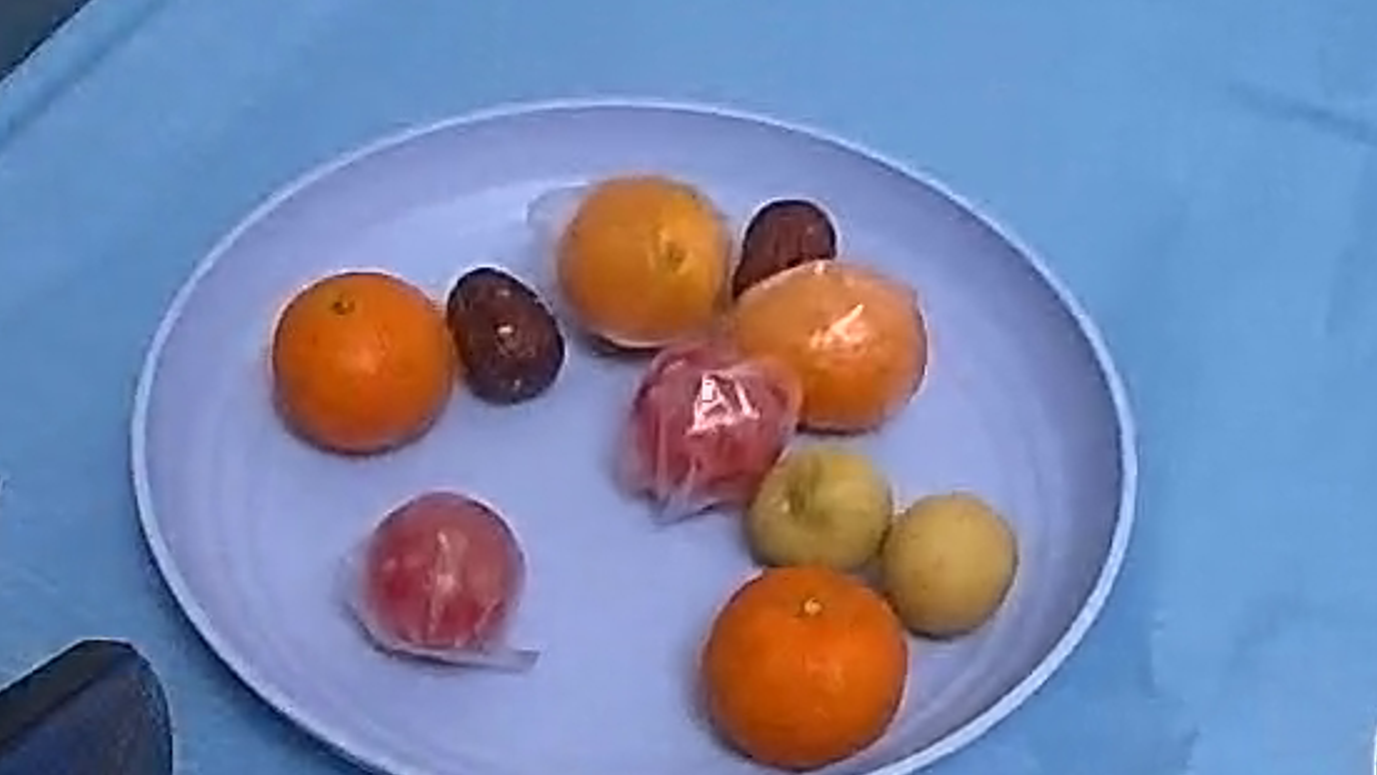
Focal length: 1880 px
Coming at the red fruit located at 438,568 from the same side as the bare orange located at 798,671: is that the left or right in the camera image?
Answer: Right
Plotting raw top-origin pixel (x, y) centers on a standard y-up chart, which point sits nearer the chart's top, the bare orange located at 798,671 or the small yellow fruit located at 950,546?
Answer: The bare orange
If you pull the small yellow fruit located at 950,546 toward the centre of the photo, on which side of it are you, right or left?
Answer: Left
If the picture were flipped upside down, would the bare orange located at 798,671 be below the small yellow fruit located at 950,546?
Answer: No
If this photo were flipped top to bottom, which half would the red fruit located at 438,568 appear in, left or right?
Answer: Left
